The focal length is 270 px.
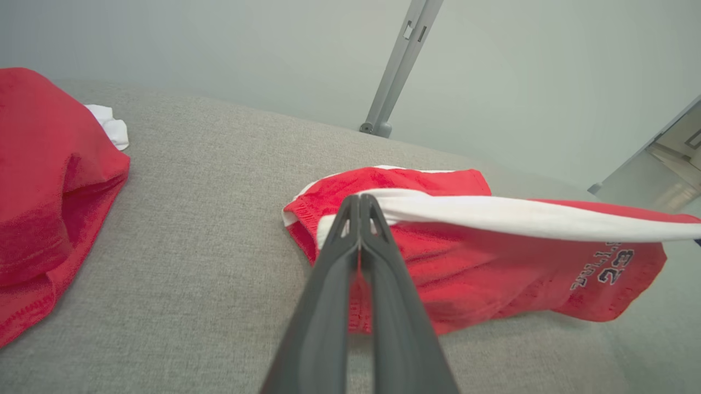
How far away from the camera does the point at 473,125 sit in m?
0.80

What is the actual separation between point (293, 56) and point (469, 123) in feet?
1.75

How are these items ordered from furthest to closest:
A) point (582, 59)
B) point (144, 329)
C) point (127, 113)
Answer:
point (582, 59)
point (127, 113)
point (144, 329)

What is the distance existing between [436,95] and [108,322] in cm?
76.4

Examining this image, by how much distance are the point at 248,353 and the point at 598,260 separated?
27.3cm

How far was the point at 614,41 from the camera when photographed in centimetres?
65.9

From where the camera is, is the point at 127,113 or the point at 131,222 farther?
the point at 127,113

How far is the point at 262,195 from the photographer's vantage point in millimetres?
262

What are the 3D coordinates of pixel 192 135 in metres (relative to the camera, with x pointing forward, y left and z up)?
(0.296, 0.177, 0.060)

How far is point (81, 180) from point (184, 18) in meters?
0.52

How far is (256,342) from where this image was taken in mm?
176

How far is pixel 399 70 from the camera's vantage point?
2.197 ft

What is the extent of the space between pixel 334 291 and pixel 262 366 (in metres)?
0.14

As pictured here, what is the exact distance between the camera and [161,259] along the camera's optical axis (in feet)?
0.63

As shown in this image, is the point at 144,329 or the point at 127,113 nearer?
the point at 144,329

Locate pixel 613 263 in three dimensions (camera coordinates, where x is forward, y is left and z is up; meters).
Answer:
(0.212, -0.216, -0.061)

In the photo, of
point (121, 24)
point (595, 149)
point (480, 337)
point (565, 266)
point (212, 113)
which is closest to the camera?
point (565, 266)

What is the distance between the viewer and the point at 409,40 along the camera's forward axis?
62.1 centimetres

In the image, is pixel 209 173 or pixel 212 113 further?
pixel 212 113

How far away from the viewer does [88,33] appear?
20.50 inches

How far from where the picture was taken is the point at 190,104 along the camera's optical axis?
0.35m

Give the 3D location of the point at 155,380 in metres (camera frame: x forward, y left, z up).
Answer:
(0.147, 0.112, -0.110)

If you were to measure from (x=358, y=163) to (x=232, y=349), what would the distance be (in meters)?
0.24
